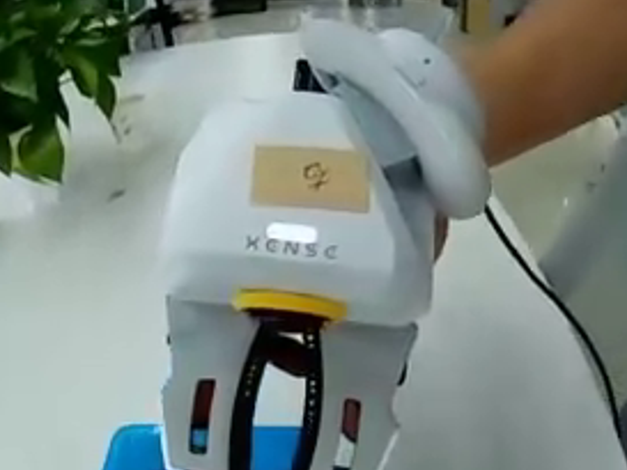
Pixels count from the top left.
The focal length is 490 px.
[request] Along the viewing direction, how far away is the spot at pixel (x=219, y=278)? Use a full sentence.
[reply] The spot at pixel (x=219, y=278) sits 10.6cm from the camera.
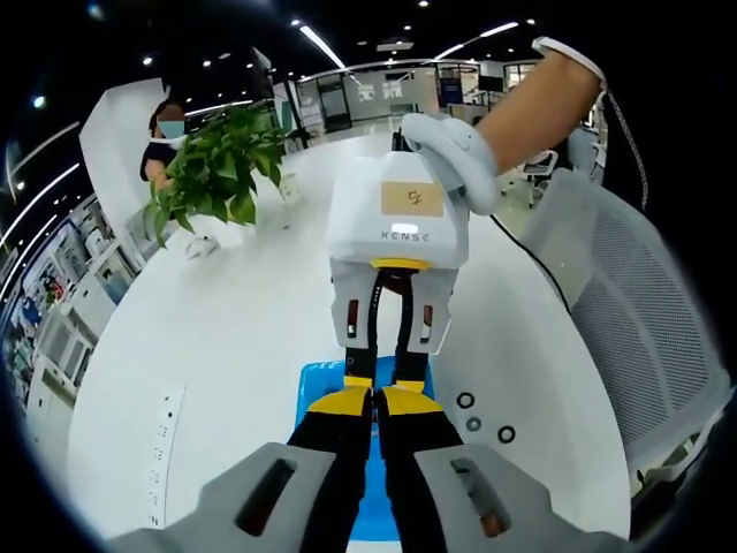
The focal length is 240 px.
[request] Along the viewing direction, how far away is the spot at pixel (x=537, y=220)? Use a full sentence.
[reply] The spot at pixel (x=537, y=220) sits 35.4cm from the camera.
